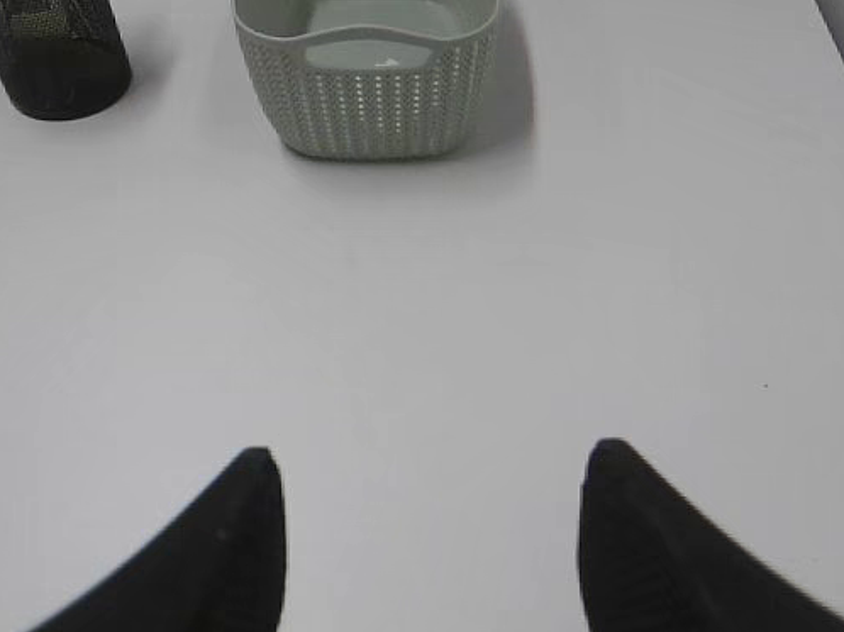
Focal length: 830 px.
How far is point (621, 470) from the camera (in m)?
0.108
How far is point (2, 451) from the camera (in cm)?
37.0
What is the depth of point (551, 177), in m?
0.482
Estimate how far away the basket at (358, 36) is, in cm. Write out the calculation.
True size ≈ 13.1 cm
Edge pixels: (244, 59), (492, 59)
Size in the image = 492 - 244 = 248 px
Depth = focal length · true size / size in the image = 830 · 13.1 / 248 = 43.8 cm
